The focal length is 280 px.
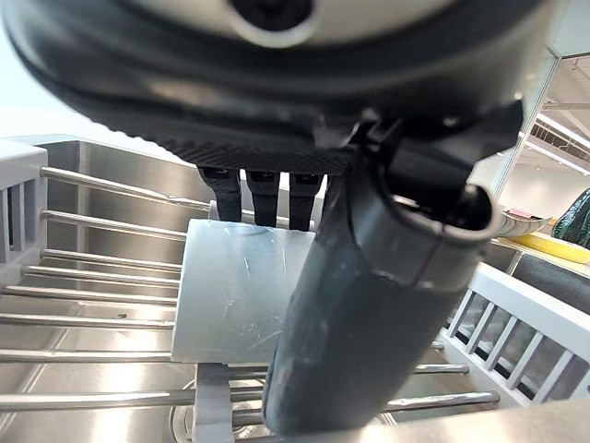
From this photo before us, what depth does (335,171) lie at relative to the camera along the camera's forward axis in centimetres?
7.3

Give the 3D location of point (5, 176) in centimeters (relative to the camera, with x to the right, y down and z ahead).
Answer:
(-16.5, -3.0, 14.9)

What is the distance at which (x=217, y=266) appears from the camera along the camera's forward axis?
0.102 m

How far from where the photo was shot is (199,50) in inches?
1.65

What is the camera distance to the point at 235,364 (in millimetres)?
106

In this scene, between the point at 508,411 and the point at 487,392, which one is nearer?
the point at 508,411

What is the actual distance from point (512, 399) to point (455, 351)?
0.158ft

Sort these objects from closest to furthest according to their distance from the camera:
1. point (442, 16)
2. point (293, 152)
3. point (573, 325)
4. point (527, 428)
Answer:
point (442, 16)
point (293, 152)
point (527, 428)
point (573, 325)

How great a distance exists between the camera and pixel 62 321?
127mm

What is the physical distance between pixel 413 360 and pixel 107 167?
37.8 cm

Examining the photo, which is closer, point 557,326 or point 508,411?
point 508,411

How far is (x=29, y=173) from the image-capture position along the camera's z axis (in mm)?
171

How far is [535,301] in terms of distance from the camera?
0.198 metres

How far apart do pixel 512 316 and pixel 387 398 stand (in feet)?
0.629

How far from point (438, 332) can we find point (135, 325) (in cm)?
13.9

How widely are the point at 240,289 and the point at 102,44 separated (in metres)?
0.077

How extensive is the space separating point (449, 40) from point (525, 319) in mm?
225

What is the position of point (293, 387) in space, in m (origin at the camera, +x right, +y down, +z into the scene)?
(-0.004, 0.040, 0.073)

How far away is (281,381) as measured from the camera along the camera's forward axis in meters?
0.076

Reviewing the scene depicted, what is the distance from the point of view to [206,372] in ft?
0.335

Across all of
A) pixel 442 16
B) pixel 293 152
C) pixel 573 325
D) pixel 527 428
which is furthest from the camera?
pixel 573 325

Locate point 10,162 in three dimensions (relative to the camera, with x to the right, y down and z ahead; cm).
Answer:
(-16.5, -3.8, 15.2)

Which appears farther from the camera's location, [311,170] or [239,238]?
[239,238]
